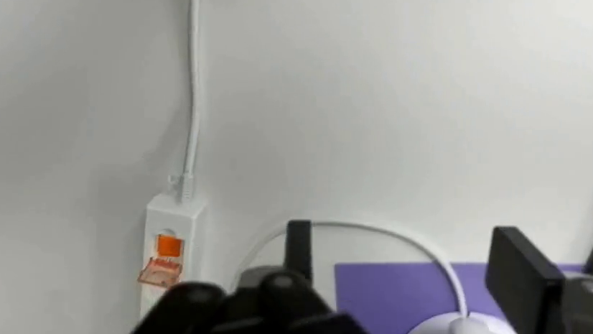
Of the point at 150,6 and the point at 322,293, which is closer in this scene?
the point at 150,6

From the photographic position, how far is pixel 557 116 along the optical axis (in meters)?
0.43

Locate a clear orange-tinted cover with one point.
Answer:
[160, 273]

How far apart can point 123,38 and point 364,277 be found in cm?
31.0

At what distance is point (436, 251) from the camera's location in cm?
48.4

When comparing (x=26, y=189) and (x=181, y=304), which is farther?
(x=26, y=189)

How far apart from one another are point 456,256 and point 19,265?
0.45 m

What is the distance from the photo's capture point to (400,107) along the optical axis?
0.45 m

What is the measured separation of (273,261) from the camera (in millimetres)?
515

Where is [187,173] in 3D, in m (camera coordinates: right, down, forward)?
(-0.098, 0.006, 0.478)

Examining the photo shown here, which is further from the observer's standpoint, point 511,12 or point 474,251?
point 474,251

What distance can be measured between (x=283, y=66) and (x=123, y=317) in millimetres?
323

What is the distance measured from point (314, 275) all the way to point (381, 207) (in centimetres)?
9.7

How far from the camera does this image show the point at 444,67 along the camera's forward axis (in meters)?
0.44

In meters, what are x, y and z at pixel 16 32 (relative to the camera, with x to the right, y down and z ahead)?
(-0.249, -0.119, 0.483)

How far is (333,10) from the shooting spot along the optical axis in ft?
1.43

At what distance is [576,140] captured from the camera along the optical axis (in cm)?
43.8

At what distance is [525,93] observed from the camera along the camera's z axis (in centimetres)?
43.3
